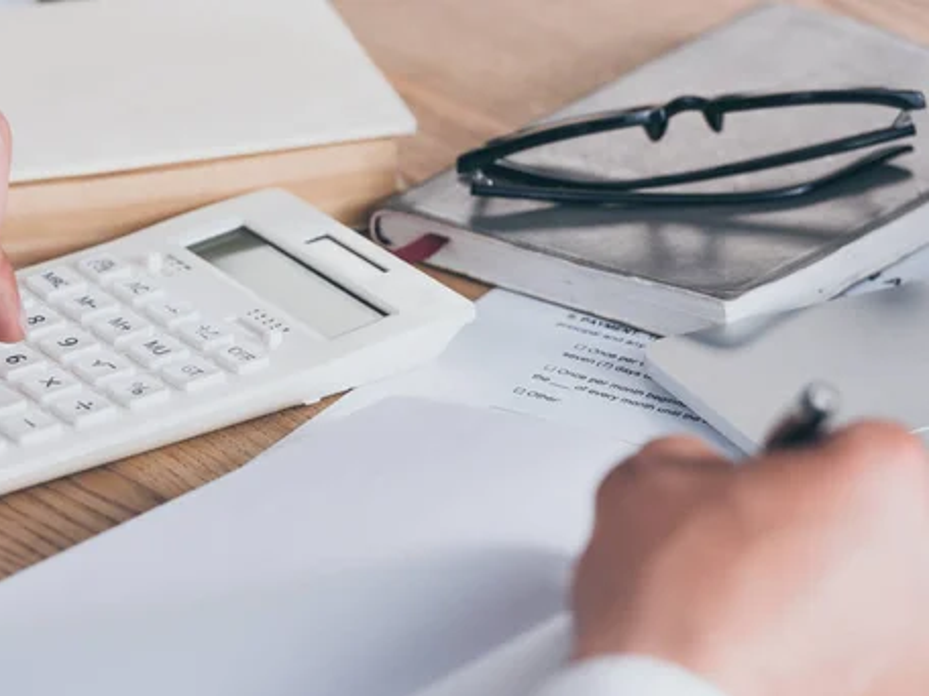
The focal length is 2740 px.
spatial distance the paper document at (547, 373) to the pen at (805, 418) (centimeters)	15.6
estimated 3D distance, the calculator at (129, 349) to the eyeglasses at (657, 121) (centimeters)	19.9
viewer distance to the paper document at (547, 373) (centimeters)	74.3
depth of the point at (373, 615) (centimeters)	61.9
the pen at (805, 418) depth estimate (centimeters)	59.4
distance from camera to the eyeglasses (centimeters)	82.0
